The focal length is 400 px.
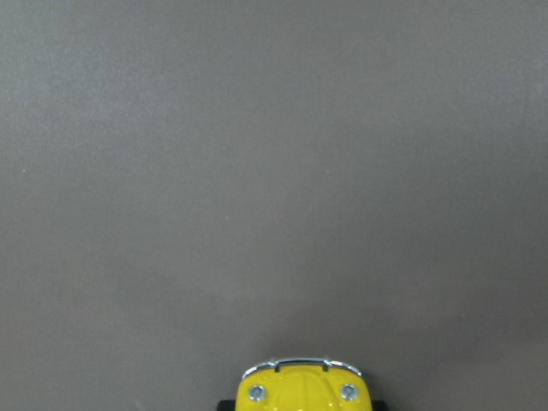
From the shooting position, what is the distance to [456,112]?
16.9cm

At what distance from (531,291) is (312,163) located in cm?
10.2

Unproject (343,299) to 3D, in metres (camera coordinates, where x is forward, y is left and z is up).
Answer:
(0.166, -0.029, -0.038)

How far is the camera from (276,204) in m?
0.172

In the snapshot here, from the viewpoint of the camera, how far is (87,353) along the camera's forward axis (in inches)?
6.83

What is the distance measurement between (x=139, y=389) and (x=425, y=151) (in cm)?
15.8

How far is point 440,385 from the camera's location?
15.9cm

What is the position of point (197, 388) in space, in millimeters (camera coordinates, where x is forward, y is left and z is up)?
(168, 32, -77)

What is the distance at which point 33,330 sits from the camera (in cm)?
17.7

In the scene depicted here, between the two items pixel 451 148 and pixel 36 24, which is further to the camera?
pixel 36 24

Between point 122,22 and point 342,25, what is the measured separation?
10.3cm

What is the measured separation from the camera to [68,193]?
0.595ft

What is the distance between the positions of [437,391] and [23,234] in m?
0.192

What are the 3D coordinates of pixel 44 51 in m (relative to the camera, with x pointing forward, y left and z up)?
(0.189, 0.109, 0.074)

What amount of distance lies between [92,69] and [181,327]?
0.412 feet

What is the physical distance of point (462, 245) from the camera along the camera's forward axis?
6.44 inches

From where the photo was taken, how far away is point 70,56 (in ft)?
0.615

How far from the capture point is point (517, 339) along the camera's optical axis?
0.158 metres

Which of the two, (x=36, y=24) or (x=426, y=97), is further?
(x=36, y=24)

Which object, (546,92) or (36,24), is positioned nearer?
(546,92)

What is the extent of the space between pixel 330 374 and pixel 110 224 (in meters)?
0.113
